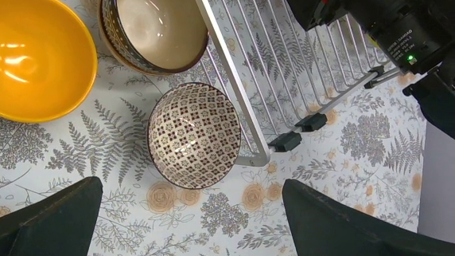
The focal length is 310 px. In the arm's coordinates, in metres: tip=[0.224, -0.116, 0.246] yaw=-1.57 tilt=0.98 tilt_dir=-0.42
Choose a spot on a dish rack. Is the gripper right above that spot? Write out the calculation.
Dish rack: at (288, 74)
Going straight down, the gripper lands at: (87, 160)
Error right in the image ≈ 0.297 m
Error up in the image ≈ 0.126 m
Image right, in the arm's axes = (cos(yaw), sin(yaw)) = (cos(-1.57), sin(-1.57)) = (0.001, -1.000)
Image up, in the arm's axes = (-sin(yaw), cos(yaw)) = (1.000, 0.001)
Move = error right * image right + error up * image up = 0.297 * (0.001, -1.000) + 0.126 * (1.000, 0.001) = (0.126, -0.297) m
Target = tip + move = (0.224, -0.116) + (0.126, -0.297) = (0.350, -0.413) m
Distance to move = sqrt(0.126^2 + (-0.297)^2) = 0.323 m
Lined up (within 0.02 m)? 0.323 >= 0.02, so no
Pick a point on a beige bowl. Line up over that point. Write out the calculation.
Beige bowl: at (153, 22)
Going straight down, the gripper lands at: (87, 160)
Error right in the image ≈ 0.057 m
Error up in the image ≈ 0.146 m
Image right, in the arm's axes = (cos(yaw), sin(yaw)) = (cos(-1.57), sin(-1.57)) = (0.001, -1.000)
Image up, in the arm's axes = (-sin(yaw), cos(yaw)) = (1.000, 0.001)
Move = error right * image right + error up * image up = 0.057 * (0.001, -1.000) + 0.146 * (1.000, 0.001) = (0.146, -0.057) m
Target = tip + move = (0.224, -0.116) + (0.146, -0.057) = (0.370, -0.173) m
Distance to move = sqrt(0.146^2 + (-0.057)^2) = 0.157 m
Lined up already (within 0.02 m)? 0.157 >= 0.02, so no
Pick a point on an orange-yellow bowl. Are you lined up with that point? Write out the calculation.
Orange-yellow bowl: at (22, 52)
Going straight down, the gripper lands at: (87, 160)
Error right in the image ≈ -0.065 m
Error up in the image ≈ 0.103 m
Image right, in the arm's axes = (cos(yaw), sin(yaw)) = (cos(-1.57), sin(-1.57)) = (0.001, -1.000)
Image up, in the arm's axes = (-sin(yaw), cos(yaw)) = (1.000, 0.001)
Move = error right * image right + error up * image up = -0.065 * (0.001, -1.000) + 0.103 * (1.000, 0.001) = (0.103, 0.065) m
Target = tip + move = (0.224, -0.116) + (0.103, 0.065) = (0.327, -0.051) m
Distance to move = sqrt(0.103^2 + 0.065^2) = 0.122 m
Lined up (within 0.02 m)? 0.122 >= 0.02, so no
